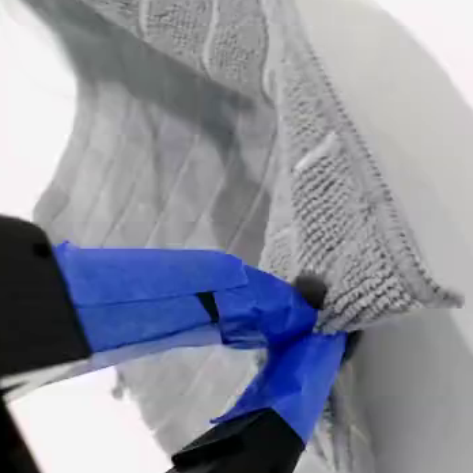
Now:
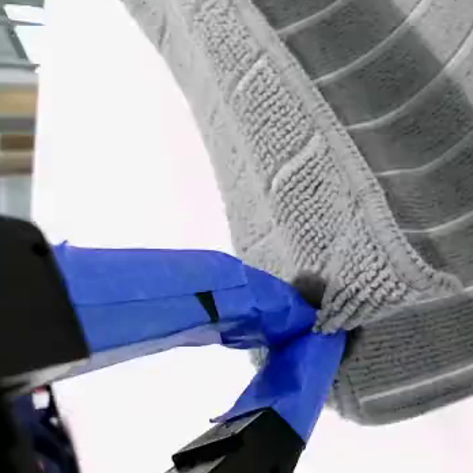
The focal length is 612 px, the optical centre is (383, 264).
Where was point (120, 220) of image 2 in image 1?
out of view
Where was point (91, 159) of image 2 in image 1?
out of view
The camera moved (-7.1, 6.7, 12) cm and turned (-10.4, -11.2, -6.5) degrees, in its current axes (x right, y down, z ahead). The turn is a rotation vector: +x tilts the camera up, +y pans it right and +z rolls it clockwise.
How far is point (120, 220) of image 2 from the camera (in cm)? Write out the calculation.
In image 1: out of view, so can't triangulate
Estimated depth: about 53.7 cm
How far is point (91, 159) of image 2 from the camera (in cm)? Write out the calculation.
In image 1: out of view, so can't triangulate
Estimated depth: about 57.2 cm
